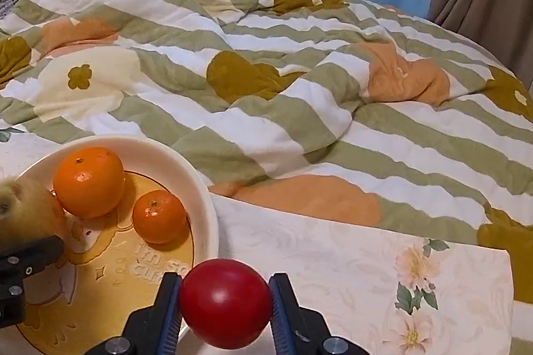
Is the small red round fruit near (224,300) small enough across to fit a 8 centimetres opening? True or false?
true
